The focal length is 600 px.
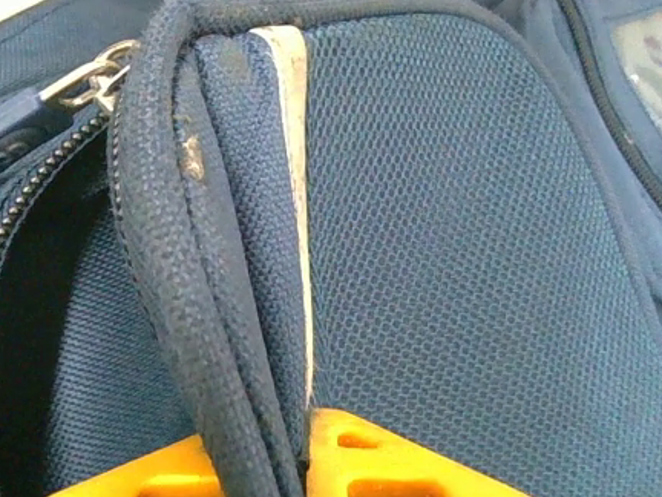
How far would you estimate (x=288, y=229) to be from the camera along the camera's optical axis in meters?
0.09

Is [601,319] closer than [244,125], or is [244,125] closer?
[244,125]

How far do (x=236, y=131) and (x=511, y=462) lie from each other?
72mm

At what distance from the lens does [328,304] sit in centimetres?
9.6

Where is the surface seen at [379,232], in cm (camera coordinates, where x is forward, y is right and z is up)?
(10.1, 0.8, 0.3)

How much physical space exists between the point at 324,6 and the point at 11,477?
97 millimetres

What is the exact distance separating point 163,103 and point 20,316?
2.16 inches

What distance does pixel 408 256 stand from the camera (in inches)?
4.04

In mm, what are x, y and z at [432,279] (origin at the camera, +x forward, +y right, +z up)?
(104, 17, -5)

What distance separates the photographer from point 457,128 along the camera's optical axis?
10.8 cm

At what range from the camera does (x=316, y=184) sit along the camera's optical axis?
95mm

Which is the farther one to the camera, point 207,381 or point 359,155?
point 359,155

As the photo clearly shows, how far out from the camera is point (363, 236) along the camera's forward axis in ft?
0.33

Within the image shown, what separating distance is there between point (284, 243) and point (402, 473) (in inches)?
1.31

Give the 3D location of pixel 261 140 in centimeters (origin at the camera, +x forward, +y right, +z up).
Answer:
(8.3, -1.0, 1.5)

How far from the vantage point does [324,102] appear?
95 mm

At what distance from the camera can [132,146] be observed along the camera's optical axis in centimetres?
7.1

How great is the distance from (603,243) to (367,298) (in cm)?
5.0

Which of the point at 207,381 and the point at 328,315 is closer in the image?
the point at 207,381

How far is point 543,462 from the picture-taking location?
107 mm
